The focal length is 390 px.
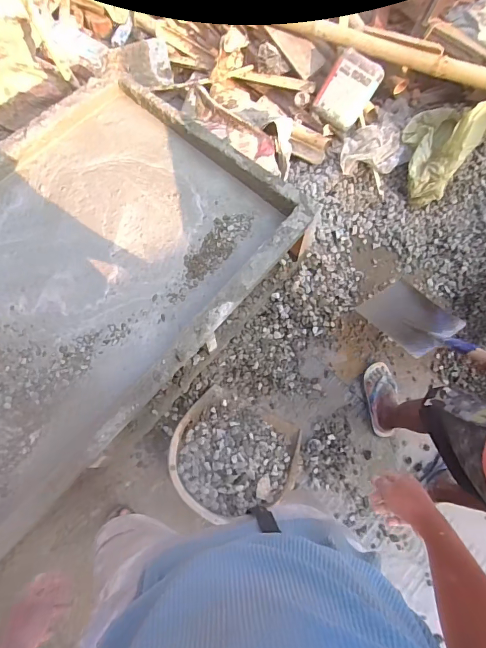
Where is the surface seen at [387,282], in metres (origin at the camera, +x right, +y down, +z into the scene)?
(0.576, -0.166, 1.569)

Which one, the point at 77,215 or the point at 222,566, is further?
the point at 77,215

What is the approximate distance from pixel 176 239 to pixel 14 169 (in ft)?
1.868

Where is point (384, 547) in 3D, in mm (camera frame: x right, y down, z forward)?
(476, 753, 1325)

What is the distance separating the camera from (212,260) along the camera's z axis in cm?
128.3

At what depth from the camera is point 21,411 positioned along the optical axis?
110.5cm

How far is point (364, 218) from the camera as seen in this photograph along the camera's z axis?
5.297 ft

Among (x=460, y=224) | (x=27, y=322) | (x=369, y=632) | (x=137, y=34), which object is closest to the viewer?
(x=369, y=632)

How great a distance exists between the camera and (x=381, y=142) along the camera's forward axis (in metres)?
1.479

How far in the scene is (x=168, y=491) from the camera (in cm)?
131.3

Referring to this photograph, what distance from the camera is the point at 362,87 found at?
1.402 meters

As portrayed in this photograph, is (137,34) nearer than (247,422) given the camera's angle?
No

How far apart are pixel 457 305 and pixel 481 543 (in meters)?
0.832

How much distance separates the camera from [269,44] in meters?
1.537

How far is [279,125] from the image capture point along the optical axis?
1428 millimetres

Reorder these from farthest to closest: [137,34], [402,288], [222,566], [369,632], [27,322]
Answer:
[137,34], [402,288], [27,322], [222,566], [369,632]

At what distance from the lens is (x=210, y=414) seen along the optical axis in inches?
54.15

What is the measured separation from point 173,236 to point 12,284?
1.694ft

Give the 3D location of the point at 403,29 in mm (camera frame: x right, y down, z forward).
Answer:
(599, -1103, 1471)

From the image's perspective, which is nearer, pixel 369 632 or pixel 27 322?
pixel 369 632

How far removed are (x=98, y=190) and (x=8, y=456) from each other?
0.856 metres

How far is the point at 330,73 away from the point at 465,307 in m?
1.006

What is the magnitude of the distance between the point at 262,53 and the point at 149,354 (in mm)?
1260
